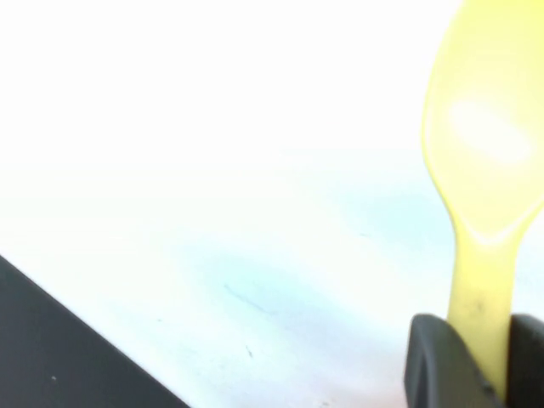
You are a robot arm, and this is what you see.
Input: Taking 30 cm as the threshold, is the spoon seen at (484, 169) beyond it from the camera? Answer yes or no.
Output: No.
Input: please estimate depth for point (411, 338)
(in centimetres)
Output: 11.3 cm.
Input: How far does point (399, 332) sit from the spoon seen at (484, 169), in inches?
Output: 6.0 in.
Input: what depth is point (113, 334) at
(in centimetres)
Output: 37.0 cm.
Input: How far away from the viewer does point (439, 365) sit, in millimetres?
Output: 92 mm.
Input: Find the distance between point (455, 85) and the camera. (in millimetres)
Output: 126 mm.
